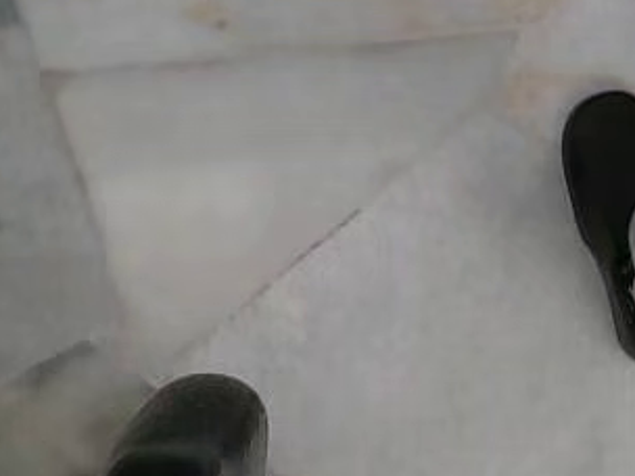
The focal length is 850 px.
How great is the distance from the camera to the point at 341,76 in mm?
629

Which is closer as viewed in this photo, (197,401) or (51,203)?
(197,401)

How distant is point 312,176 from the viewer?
640mm

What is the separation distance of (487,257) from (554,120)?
4.21 inches

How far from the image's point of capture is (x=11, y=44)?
0.683 m

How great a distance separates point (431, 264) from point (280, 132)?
14.6 cm

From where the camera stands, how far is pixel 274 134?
643 mm

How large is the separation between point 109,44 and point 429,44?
238 mm

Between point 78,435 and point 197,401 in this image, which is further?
point 78,435

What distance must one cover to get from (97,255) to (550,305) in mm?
351

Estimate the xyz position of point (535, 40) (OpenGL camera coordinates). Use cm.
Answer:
(15.1, 13.6, -59.9)

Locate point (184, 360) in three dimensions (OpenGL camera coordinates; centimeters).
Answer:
(-10.5, -9.7, -67.7)

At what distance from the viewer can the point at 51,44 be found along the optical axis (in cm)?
67.6

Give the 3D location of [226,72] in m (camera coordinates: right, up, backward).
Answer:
(-0.066, 0.120, -0.647)

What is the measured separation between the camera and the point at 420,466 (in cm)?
64.1

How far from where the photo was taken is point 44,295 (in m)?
0.701

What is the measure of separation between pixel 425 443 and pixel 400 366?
2.50 inches

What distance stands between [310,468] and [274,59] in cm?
31.1

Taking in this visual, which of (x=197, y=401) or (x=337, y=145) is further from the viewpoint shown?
(x=337, y=145)

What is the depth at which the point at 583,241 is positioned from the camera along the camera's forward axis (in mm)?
596

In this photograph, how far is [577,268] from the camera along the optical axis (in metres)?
0.603
